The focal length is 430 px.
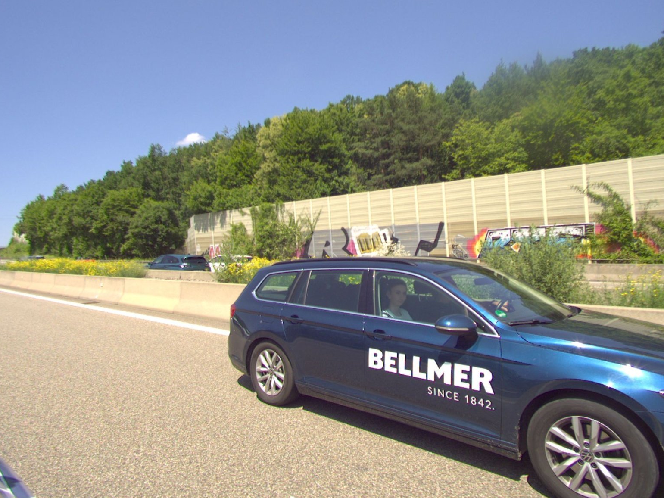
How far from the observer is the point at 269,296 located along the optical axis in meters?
5.17

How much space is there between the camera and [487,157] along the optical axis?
3515 centimetres

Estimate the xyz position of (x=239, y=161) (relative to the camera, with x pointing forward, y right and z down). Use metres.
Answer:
(46.23, -9.97, -9.10)

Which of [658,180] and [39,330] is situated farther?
[658,180]

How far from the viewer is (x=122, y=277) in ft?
50.1

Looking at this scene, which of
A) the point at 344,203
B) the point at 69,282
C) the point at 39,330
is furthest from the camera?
the point at 344,203

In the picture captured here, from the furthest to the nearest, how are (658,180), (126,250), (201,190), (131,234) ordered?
(126,250) > (131,234) > (201,190) > (658,180)

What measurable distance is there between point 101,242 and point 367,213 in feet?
205

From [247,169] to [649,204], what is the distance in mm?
35832

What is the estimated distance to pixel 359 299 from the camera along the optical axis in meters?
4.76

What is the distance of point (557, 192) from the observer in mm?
23256

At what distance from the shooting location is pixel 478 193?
2620cm

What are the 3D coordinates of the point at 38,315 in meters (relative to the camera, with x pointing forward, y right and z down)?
(11.31, -7.71, 1.70)

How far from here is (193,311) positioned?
1034 cm

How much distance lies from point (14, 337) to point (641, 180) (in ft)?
82.0

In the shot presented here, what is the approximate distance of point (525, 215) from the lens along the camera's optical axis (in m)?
24.4

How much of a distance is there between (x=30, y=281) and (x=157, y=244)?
41.6 metres

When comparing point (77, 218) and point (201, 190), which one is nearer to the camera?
point (201, 190)

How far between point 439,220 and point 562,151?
11988mm

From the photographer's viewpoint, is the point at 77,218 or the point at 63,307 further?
the point at 77,218

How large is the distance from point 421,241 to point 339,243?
7252 mm

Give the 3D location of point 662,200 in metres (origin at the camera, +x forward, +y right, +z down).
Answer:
(20.28, 15.63, -2.22)

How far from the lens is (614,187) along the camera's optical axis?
21.5m
